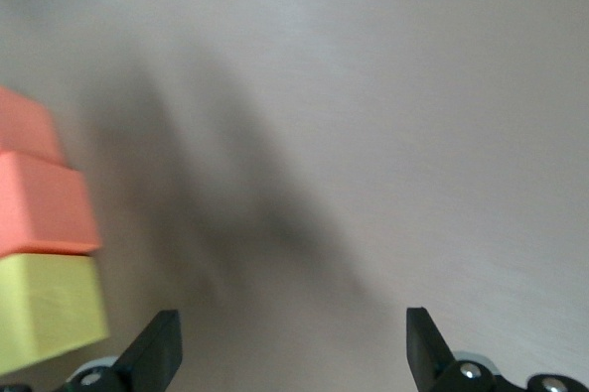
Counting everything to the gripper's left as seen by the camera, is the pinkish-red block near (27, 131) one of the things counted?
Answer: yes
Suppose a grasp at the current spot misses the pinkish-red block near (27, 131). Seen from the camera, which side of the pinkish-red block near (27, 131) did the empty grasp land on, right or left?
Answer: right
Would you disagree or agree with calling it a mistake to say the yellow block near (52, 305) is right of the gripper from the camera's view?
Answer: agree
